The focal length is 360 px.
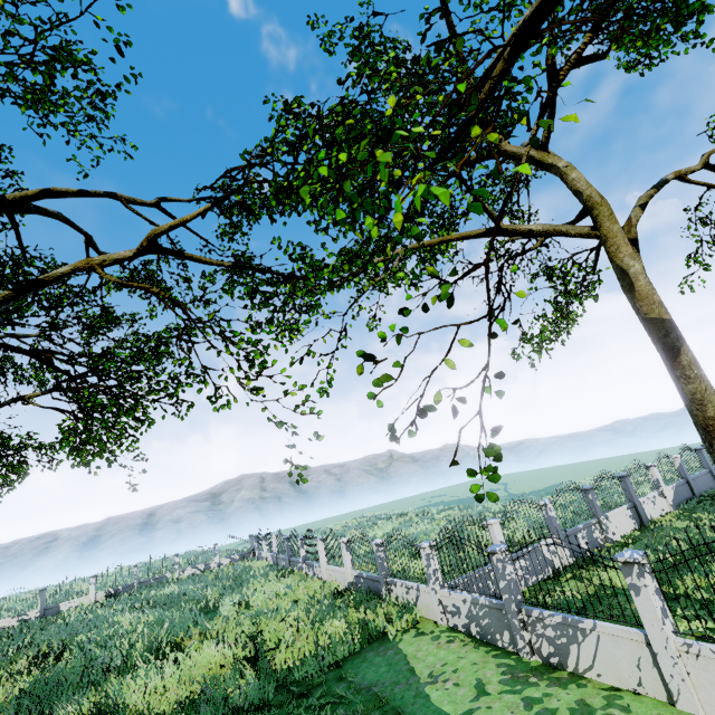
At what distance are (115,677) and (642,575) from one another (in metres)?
15.1

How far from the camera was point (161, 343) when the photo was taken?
26703 millimetres

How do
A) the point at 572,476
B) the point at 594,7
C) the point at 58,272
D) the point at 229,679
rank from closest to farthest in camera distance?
the point at 58,272
the point at 229,679
the point at 594,7
the point at 572,476

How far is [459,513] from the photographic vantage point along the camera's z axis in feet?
104

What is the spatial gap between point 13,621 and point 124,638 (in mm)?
18811

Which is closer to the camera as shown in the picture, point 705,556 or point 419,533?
point 705,556

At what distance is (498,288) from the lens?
435 centimetres

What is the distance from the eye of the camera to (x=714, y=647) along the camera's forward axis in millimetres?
5711

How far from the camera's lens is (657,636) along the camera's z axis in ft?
20.5

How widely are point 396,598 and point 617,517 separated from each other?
11.3m

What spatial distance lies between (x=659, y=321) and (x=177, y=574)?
3772cm

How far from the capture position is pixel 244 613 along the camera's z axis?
55.8 ft

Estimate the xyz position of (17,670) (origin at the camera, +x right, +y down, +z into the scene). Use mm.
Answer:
(-13760, 12676, 14461)

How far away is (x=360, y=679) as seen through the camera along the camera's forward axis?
897 cm

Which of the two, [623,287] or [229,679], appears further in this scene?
[623,287]

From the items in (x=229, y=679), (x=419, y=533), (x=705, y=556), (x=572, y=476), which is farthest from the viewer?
(x=572, y=476)

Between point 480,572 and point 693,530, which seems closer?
point 480,572

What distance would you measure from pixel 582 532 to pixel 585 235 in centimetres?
1251

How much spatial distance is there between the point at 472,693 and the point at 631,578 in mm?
4092

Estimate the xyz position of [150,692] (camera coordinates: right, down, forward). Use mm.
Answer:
(-5829, 9411, 10055)

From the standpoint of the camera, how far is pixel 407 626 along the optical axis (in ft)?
37.8

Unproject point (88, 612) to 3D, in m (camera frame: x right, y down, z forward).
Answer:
(-18.05, 17.15, 24.02)

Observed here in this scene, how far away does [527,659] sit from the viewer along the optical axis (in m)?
8.45
